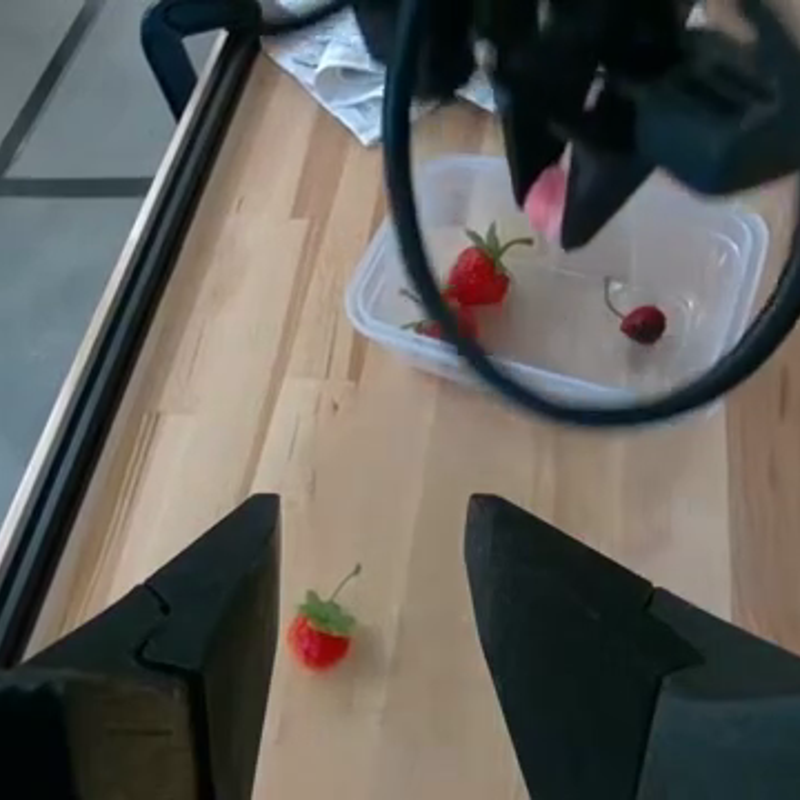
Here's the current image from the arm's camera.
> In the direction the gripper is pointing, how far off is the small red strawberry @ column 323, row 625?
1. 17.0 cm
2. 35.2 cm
1. 17.0 cm
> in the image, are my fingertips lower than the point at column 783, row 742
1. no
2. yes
1. no
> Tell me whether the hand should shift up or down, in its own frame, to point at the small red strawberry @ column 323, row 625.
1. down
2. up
1. down
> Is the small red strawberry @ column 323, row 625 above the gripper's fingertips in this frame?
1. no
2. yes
1. no
